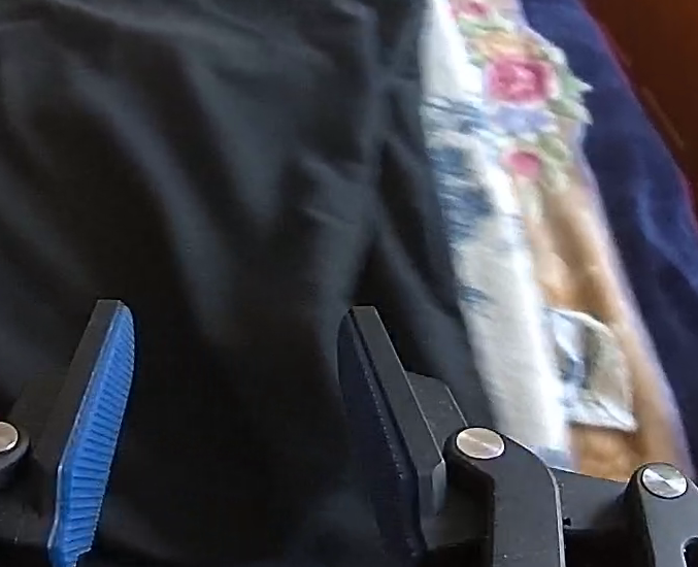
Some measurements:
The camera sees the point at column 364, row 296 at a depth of 7.8 inches.
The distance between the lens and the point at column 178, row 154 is 8.7 inches.
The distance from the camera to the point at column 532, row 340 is 8.2 inches.
